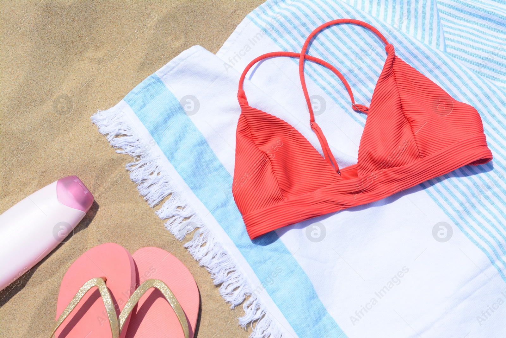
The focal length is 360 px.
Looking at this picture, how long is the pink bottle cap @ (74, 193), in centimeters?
5.3
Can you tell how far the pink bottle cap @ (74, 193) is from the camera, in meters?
0.464
